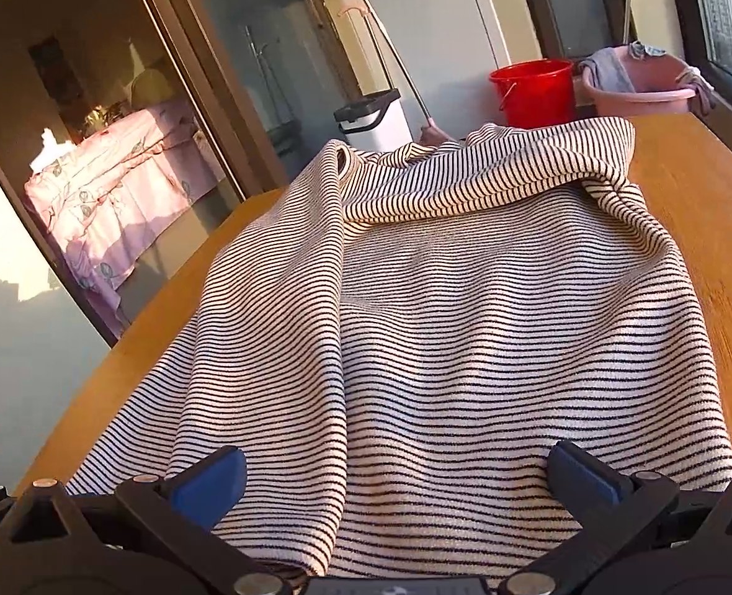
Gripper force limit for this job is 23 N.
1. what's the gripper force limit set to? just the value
23 N
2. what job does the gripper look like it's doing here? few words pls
Folding a garment on a table
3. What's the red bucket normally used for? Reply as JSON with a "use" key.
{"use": "holding and carrying water or other liquids"}
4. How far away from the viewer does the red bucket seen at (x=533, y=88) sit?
It's about 142.7 centimetres away.
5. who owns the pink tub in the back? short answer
Can't tell from the photo
